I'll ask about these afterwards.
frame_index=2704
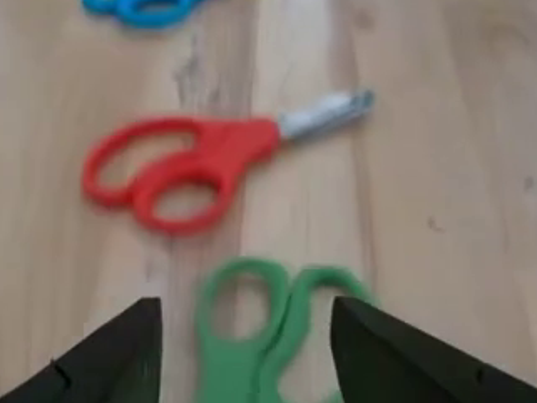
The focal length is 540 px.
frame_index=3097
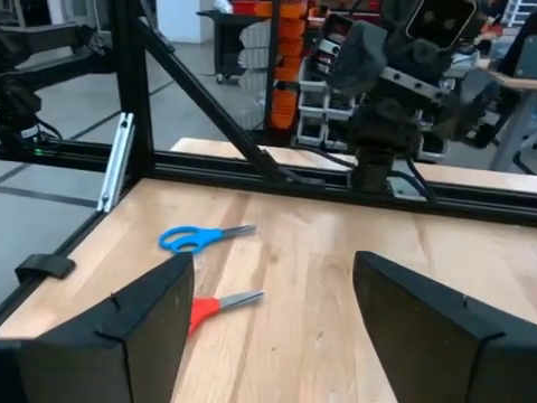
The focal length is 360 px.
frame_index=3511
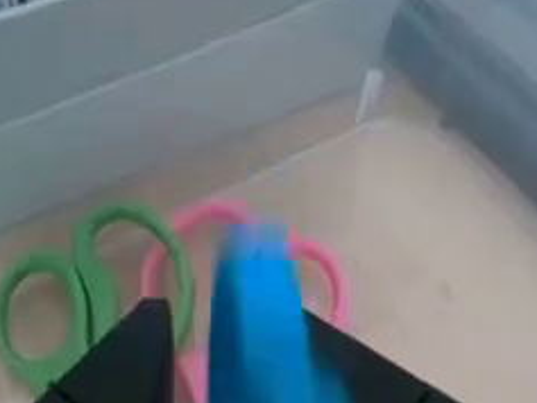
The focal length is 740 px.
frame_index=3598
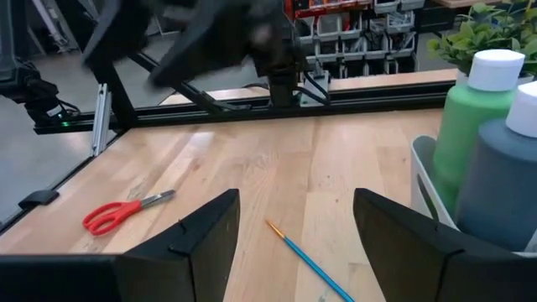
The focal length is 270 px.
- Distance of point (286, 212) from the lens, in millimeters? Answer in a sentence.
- Along the camera's viewing axis, point (286, 212) is 322mm out.
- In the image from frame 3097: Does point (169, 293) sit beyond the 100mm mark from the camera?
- No
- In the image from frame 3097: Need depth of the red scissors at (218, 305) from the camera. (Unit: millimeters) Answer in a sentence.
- The camera sees the red scissors at (218, 305) at a depth of 354mm.
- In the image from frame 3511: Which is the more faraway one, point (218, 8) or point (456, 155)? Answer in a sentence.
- For point (218, 8) versus point (456, 155), the deeper object is point (456, 155).
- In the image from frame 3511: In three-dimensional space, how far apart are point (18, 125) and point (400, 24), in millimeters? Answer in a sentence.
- Between point (18, 125) and point (400, 24), the distance is 126mm.
